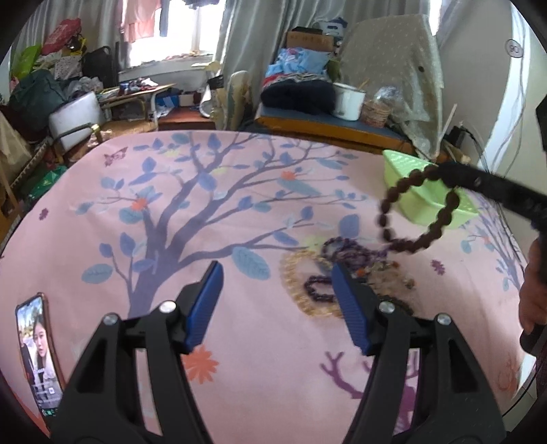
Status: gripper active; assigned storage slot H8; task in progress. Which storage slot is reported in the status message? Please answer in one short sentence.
The assigned storage slot is H8.

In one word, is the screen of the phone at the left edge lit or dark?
Lit

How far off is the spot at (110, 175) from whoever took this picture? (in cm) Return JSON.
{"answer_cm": 27}

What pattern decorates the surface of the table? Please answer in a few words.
Branches with leaves and flowers

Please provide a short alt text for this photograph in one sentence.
A dark red beaded strand is suspended above a pink table on which other beaded strands lie in a pile.

